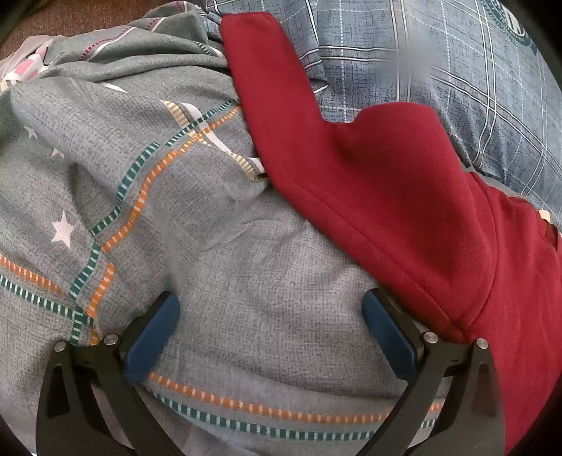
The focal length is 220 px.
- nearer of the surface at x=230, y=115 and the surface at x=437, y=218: the surface at x=437, y=218
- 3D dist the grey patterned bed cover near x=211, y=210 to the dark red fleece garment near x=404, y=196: 126 mm
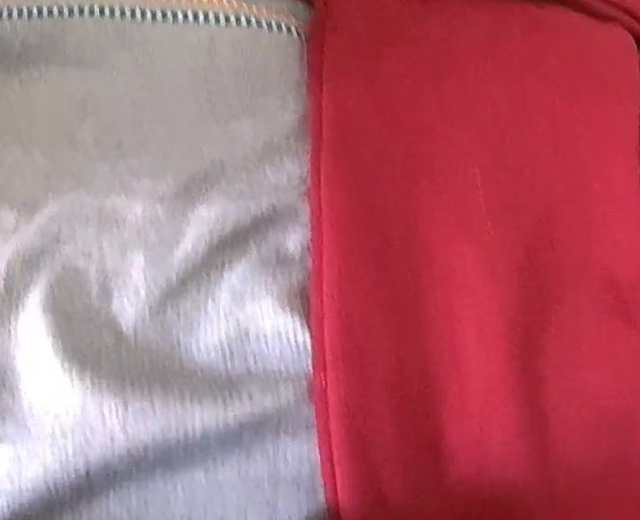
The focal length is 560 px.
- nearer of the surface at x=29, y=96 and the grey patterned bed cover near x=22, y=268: the grey patterned bed cover near x=22, y=268
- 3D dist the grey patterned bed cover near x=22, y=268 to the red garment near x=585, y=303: 138 mm
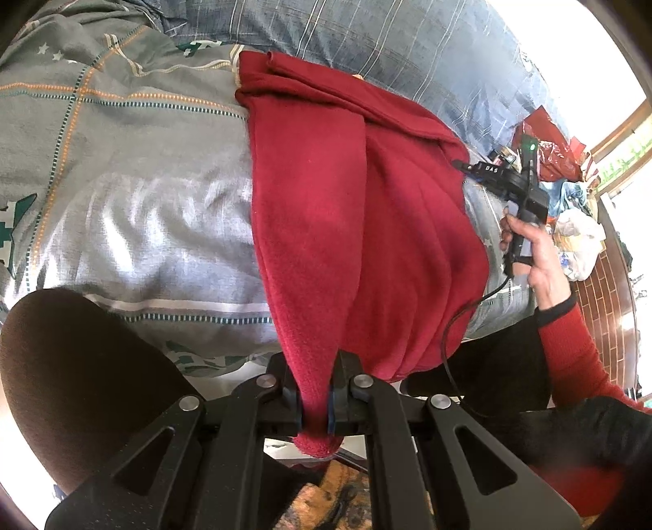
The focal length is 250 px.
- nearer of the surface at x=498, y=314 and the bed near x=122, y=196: the bed near x=122, y=196
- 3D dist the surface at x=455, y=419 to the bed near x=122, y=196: 203 mm
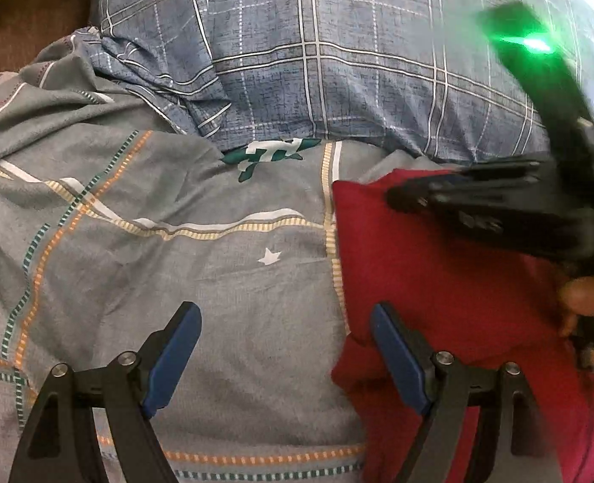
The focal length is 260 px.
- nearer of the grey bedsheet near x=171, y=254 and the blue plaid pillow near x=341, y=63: the grey bedsheet
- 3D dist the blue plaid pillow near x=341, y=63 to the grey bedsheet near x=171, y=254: 247 mm
